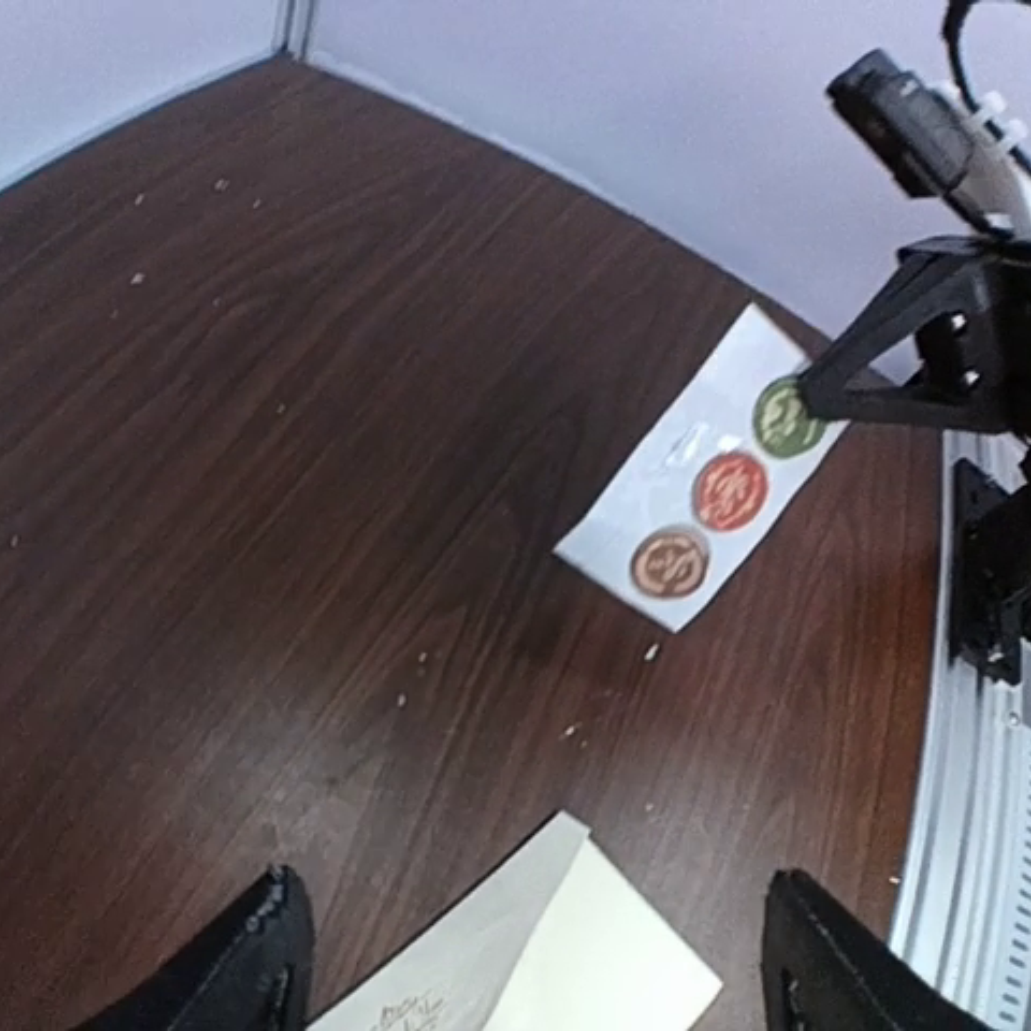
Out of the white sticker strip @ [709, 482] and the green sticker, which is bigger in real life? white sticker strip
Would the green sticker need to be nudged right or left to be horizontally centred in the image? left
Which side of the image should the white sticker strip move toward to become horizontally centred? left
